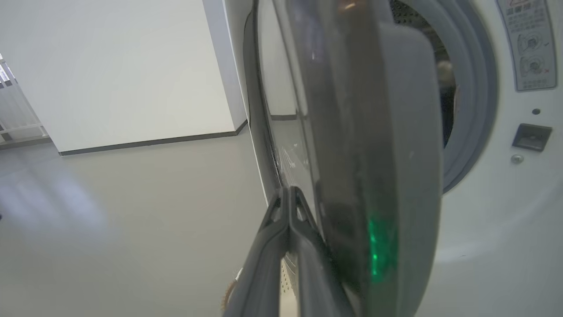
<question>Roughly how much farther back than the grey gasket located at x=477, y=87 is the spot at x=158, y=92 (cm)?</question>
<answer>126.0 cm</answer>
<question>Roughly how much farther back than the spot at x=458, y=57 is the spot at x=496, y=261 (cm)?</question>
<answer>3.1 cm</answer>
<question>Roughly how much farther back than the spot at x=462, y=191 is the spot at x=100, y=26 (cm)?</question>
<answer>103.4 cm</answer>
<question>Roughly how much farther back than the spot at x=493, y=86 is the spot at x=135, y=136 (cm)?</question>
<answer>142.9 cm</answer>
